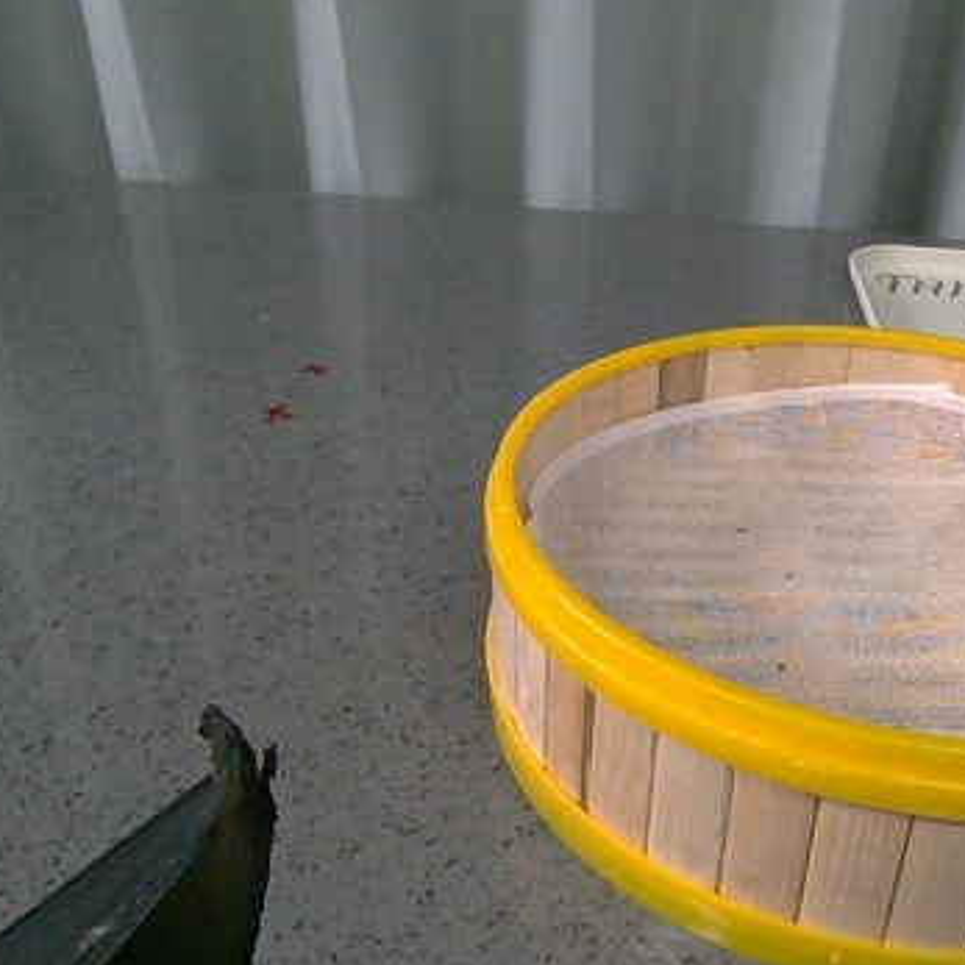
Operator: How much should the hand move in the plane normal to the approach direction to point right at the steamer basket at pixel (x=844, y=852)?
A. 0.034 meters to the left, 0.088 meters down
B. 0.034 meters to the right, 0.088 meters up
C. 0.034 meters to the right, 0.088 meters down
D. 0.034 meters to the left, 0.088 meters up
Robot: C. 0.034 meters to the right, 0.088 meters down
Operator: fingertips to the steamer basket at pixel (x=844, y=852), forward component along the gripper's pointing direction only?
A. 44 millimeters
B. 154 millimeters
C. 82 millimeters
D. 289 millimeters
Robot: C. 82 millimeters
